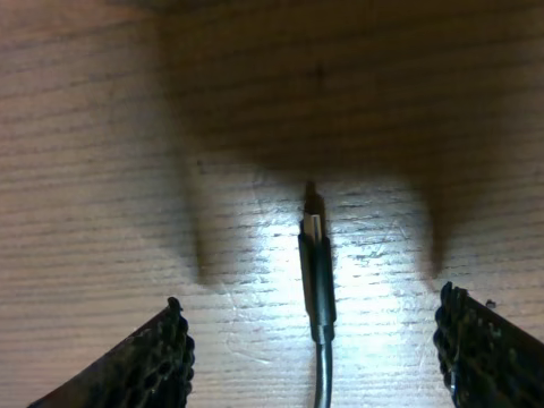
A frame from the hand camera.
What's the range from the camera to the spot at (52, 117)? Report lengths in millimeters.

Its depth is about 99 millimeters.

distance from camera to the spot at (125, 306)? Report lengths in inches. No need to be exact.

It's about 5 inches away.

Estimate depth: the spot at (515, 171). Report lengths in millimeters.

I'd say 88 millimeters.

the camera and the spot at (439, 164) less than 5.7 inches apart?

yes

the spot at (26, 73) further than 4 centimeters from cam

yes

